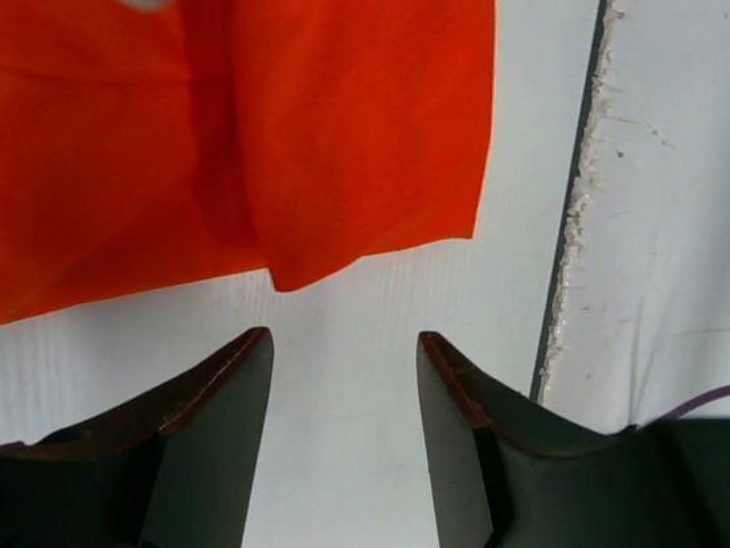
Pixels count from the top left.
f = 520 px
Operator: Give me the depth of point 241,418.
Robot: ~118 millimetres
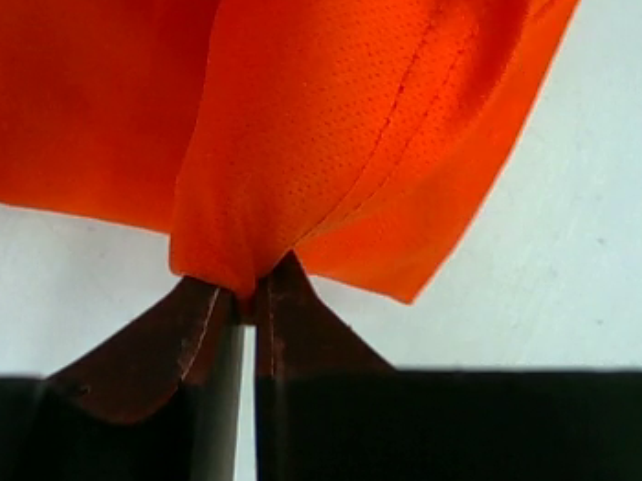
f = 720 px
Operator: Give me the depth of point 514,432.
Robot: ~34 millimetres
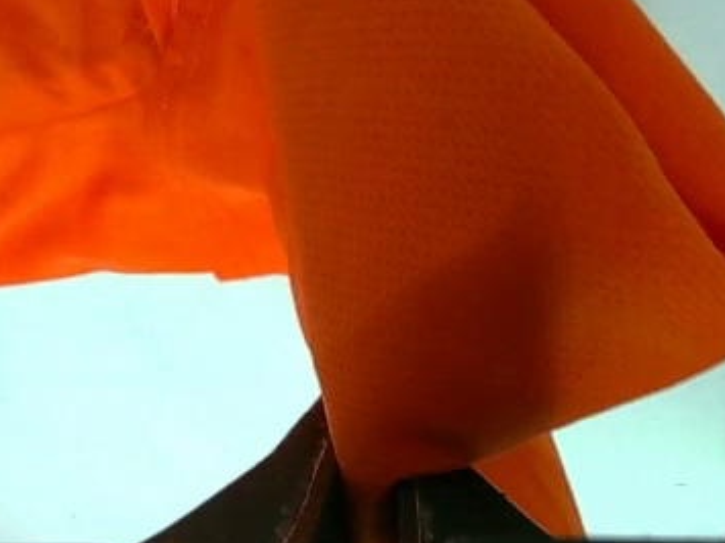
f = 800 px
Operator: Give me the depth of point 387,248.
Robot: ~112 millimetres
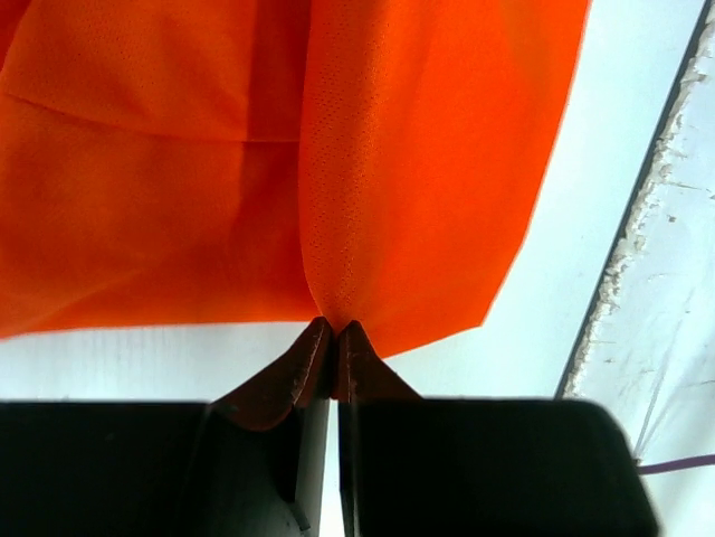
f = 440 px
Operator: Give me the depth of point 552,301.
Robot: ~274 millimetres
